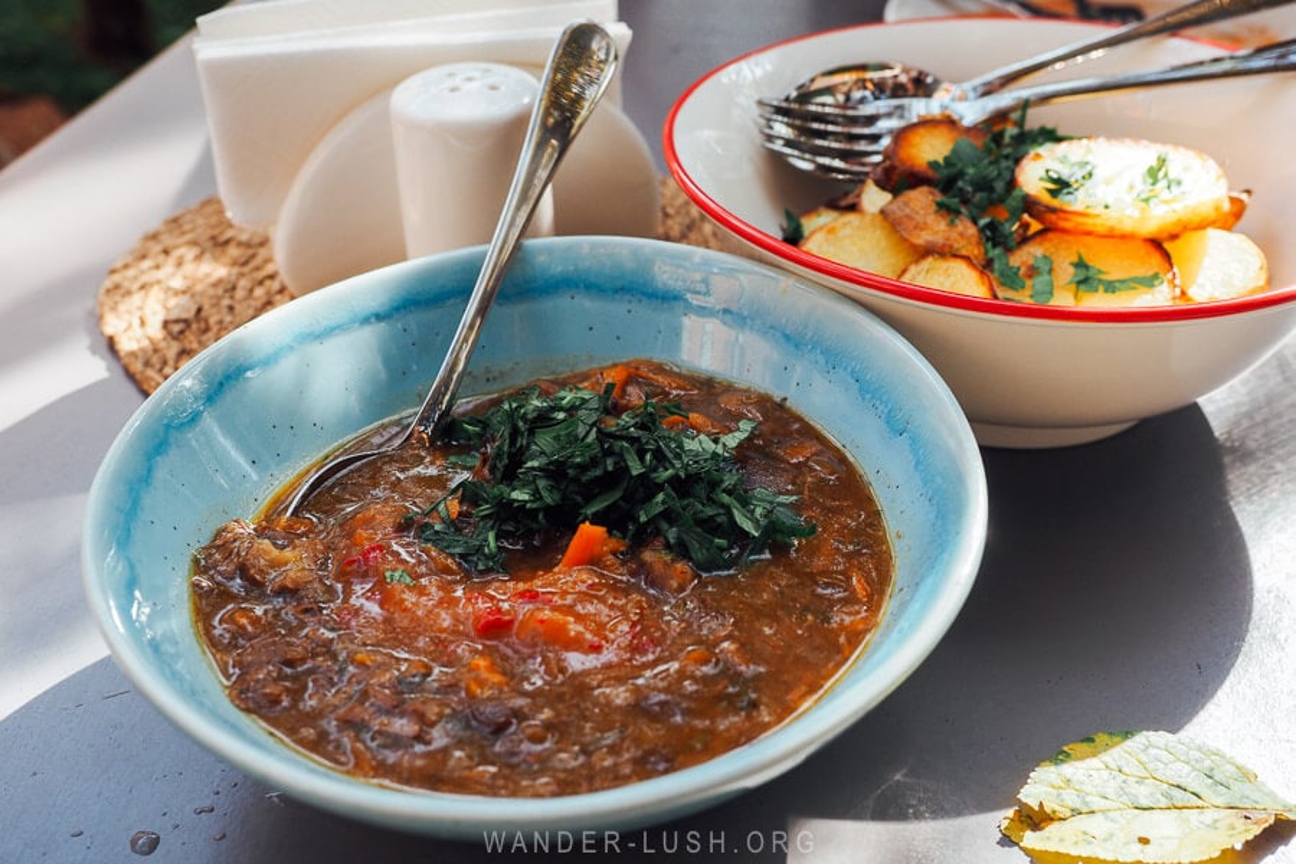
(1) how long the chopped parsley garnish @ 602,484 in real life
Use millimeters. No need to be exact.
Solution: approximately 82 mm
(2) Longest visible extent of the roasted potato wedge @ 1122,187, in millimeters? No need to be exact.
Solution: approximately 56 mm
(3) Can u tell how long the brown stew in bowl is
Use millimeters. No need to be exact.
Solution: approximately 151 mm
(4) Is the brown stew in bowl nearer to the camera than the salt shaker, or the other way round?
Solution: the brown stew in bowl
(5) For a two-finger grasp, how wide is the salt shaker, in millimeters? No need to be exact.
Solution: approximately 51 mm
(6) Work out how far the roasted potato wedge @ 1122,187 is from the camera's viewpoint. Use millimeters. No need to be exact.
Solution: approximately 479 mm
